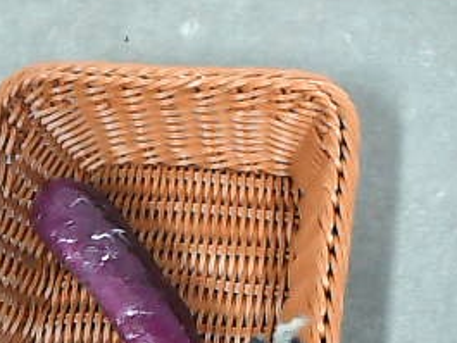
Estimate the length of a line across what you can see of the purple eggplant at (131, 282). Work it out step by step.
Real size ≈ 3.2 cm
Opposite edges: (101, 307), (155, 264)
Size in the image = √((155 − 101)² + (307 − 264)²) = 69 px
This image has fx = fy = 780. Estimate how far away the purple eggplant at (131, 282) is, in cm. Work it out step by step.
Depth = focal length × real size / size in the image = 780 × 3.2 / 69 = 36.2 cm
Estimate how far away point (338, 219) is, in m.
0.359
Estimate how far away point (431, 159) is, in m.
0.433
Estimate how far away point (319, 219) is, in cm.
36.7
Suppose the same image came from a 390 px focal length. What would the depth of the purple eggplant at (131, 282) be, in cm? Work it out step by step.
Depth = focal length × real size / size in the image = 390 × 3.2 / 69 = 18.1 cm
